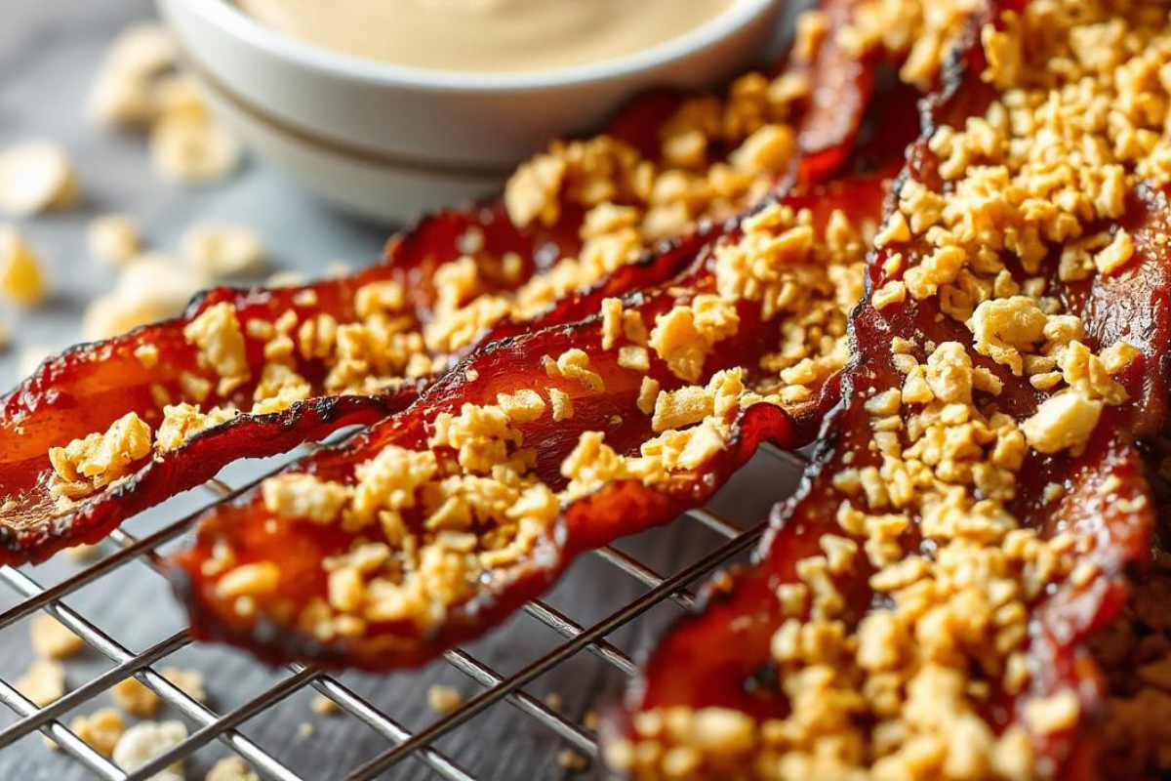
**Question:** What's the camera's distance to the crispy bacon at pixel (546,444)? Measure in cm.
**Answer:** 26.2

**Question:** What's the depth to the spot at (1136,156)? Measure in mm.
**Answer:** 283

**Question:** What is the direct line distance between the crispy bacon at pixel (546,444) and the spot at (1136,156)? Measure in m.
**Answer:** 0.090

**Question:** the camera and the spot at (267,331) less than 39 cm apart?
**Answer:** yes

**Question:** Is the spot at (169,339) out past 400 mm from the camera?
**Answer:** no

